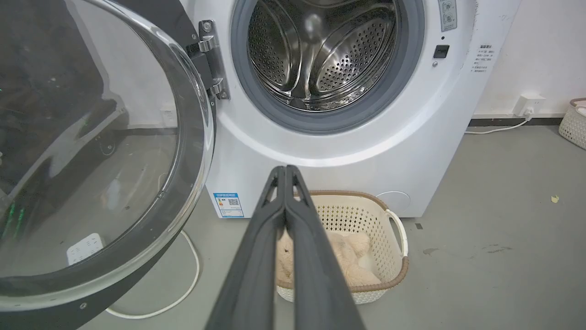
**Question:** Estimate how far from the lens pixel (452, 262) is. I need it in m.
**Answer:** 0.572 meters

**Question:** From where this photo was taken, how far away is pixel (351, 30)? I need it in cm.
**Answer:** 67.4 centimeters

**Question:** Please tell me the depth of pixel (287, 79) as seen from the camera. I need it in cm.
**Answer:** 73.1 centimeters

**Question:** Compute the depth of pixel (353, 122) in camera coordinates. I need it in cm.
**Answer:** 48.4 centimeters

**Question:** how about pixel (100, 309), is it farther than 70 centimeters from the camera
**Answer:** No

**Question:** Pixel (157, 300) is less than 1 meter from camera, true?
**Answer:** Yes

